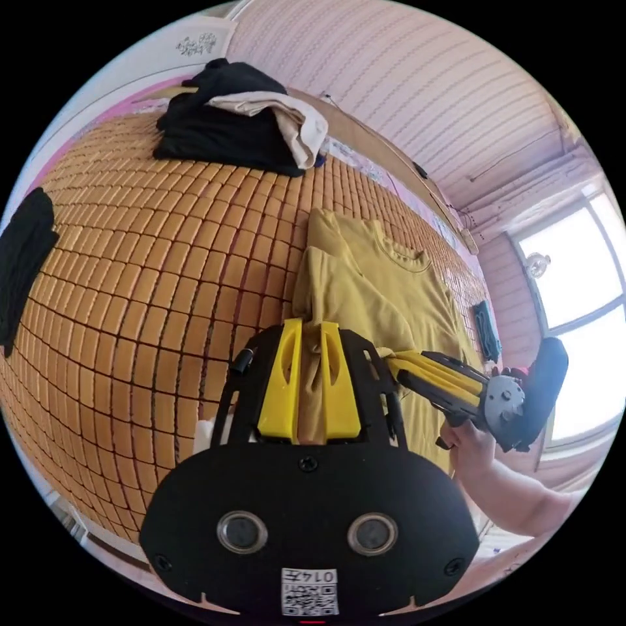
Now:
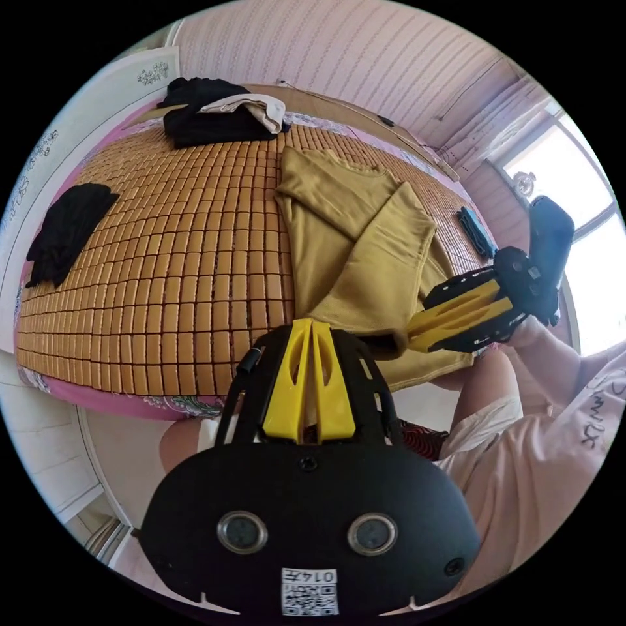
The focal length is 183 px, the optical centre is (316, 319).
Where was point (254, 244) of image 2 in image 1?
hidden
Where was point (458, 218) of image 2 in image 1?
[475, 313]
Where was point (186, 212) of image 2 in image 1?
[125, 331]
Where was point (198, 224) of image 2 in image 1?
[143, 371]
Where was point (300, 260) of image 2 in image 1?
hidden
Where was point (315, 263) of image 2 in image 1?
hidden
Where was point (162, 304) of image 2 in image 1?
[119, 482]
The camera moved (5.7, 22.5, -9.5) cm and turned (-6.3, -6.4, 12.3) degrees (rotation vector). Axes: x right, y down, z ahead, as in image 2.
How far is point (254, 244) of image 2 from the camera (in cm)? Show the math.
Match in image 1: hidden, so can't triangulate
Depth ≈ 26.5 cm
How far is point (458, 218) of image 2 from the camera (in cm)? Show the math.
Match in image 1: (475, 313)
Lens distortion: too large to triangulate
Depth ≈ 62.3 cm
